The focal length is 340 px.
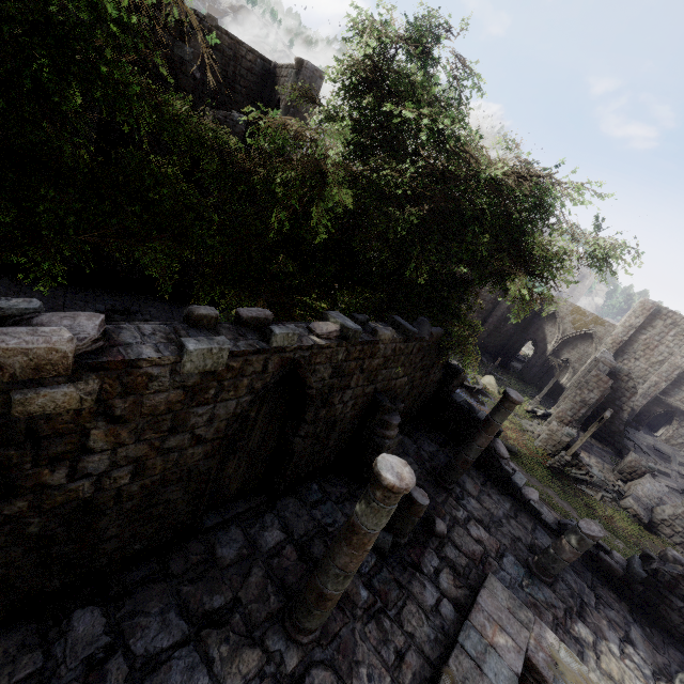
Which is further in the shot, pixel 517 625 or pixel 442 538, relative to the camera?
pixel 442 538

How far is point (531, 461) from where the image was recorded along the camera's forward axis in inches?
770

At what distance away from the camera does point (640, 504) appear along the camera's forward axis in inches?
771

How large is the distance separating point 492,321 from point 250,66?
103 feet

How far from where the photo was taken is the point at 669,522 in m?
18.8

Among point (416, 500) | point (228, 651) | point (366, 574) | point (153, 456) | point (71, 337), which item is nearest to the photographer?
point (71, 337)

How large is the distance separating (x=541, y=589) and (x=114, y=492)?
11.1 m

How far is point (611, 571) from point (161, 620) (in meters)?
13.0

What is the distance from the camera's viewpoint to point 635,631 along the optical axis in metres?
9.70

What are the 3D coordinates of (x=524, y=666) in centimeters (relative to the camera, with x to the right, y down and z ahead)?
(394, 701, 739)

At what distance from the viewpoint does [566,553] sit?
9.40 metres

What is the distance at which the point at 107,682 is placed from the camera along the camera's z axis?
4746 millimetres

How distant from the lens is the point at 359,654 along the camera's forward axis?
623 cm

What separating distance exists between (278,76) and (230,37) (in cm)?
317

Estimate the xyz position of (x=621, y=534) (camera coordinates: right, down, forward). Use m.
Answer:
(14.34, 9.90, 17.55)

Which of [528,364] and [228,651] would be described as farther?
[528,364]

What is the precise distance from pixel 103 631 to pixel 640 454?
36.3 m

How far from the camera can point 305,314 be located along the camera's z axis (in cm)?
832

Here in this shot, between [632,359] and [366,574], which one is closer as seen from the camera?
[366,574]

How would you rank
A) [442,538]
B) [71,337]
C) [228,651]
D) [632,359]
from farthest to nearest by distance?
[632,359], [442,538], [228,651], [71,337]

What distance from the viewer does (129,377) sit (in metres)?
3.80

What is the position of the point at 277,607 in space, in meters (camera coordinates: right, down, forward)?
(-1.20, 4.92, 6.34)

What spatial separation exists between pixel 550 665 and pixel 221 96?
2920cm
